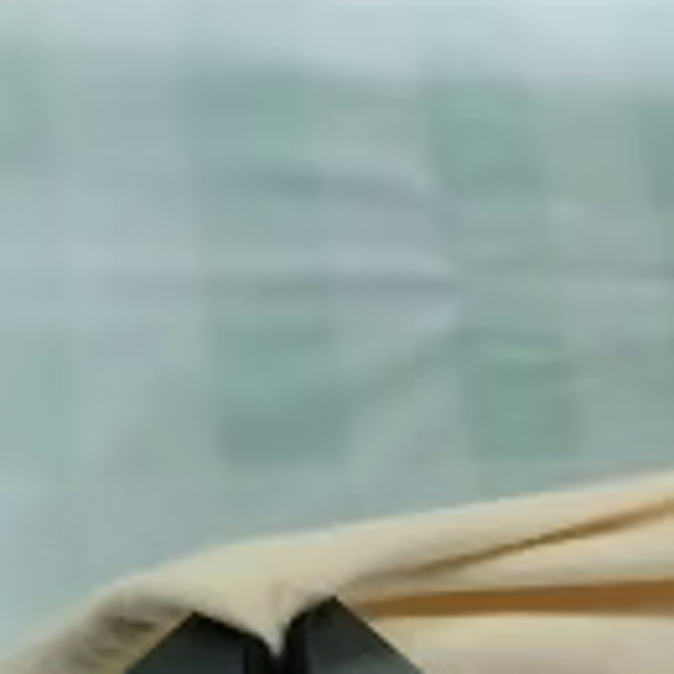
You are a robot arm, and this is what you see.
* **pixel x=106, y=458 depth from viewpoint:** 31.9 cm
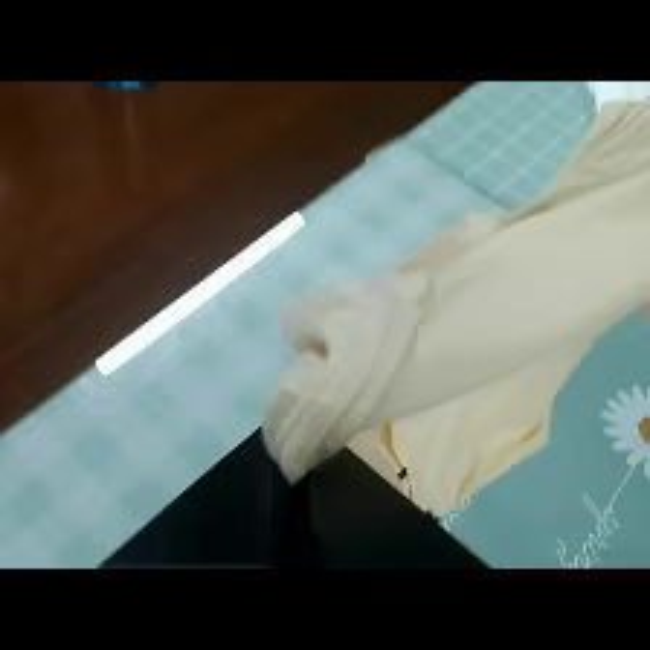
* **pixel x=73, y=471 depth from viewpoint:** 68.8 cm
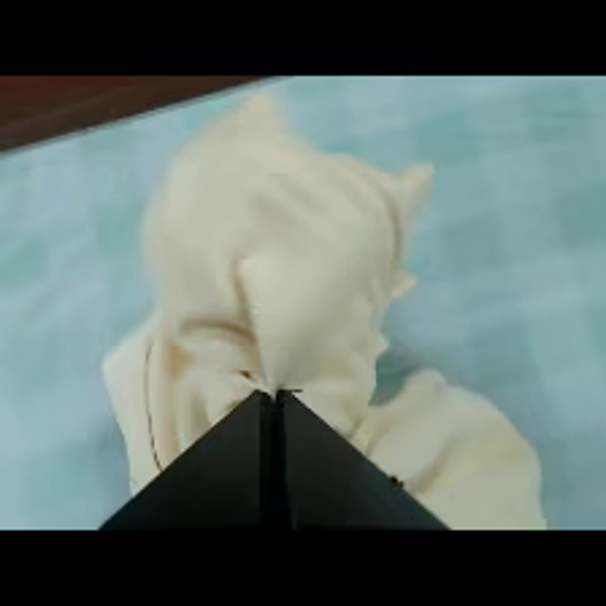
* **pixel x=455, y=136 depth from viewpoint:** 44.3 cm
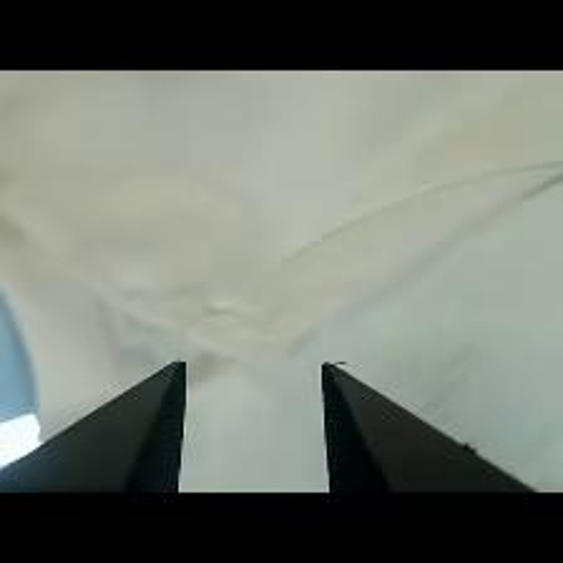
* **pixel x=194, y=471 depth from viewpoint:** 27.1 cm
